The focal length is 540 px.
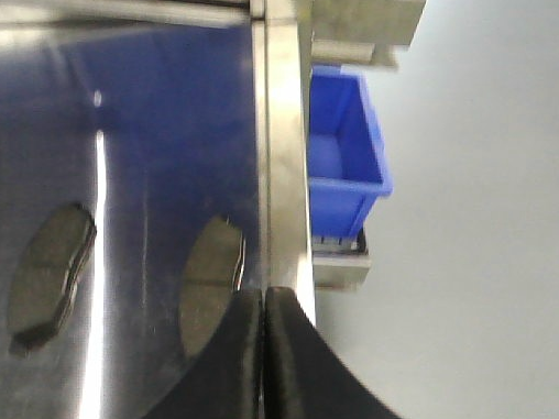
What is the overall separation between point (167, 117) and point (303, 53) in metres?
0.179

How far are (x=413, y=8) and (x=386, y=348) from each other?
81.1cm

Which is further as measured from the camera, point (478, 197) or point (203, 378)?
point (478, 197)

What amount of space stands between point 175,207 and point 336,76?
871 mm

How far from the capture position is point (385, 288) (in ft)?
4.288

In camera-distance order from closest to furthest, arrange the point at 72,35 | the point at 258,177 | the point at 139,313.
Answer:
the point at 139,313, the point at 258,177, the point at 72,35

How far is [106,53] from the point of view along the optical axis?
1.717 feet

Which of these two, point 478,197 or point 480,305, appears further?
point 478,197

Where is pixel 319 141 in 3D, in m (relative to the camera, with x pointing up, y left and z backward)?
(0.166, -0.097, -1.316)

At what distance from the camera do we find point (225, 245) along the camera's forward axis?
0.358 metres

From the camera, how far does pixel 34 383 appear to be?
0.313 metres

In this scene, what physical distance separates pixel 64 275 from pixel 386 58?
49.1cm

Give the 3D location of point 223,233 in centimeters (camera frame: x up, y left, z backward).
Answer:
(-1.6, 3.7, -36.5)

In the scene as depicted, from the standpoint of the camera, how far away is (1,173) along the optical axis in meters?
0.415

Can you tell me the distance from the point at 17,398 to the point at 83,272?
0.085m

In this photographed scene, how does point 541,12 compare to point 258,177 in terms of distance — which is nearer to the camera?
point 258,177

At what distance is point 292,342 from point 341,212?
1016 millimetres

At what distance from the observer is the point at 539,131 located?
1.640 metres

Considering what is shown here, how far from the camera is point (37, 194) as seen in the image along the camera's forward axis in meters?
0.402

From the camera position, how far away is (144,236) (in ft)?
1.243

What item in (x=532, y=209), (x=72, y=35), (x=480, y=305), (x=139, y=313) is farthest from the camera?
(x=532, y=209)

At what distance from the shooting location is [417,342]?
1222 millimetres

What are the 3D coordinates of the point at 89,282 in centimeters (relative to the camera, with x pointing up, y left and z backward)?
(-4.8, 12.4, -35.5)
